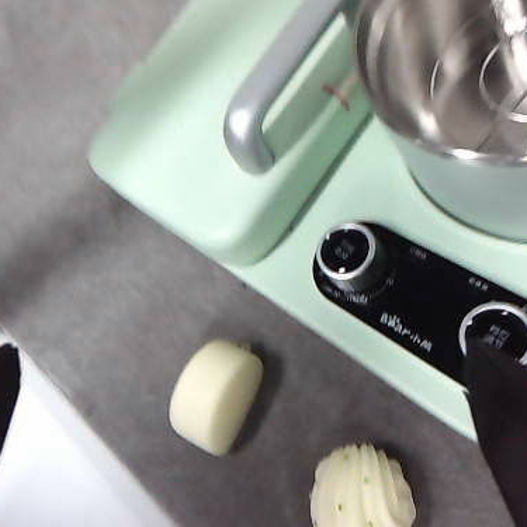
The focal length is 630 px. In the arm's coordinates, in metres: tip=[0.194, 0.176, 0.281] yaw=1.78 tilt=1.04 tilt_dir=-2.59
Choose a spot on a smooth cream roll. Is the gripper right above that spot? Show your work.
Smooth cream roll: at (215, 397)
Where the gripper would land: (500, 524)
Gap right in the image ≈ -0.135 m
Gap up in the image ≈ 0.068 m
Image right, in the arm's axes = (cos(yaw), sin(yaw)) = (cos(1.78), sin(1.78)) = (-0.208, 0.978)
Image up, in the arm's axes = (-sin(yaw), cos(yaw)) = (-0.978, -0.208)
Move = gap right × image right + gap up × image up = -0.135 × (-0.208, 0.978) + 0.068 × (-0.978, -0.208) = (-0.038, -0.146) m
Target = tip + move = (0.194, 0.176) + (-0.038, -0.146) = (0.156, 0.030) m
Length of the move = √((-0.038)² + (-0.146)²) = 0.151 m
Lined up (within 0.02 m)? 0.151 ≥ 0.02, so no
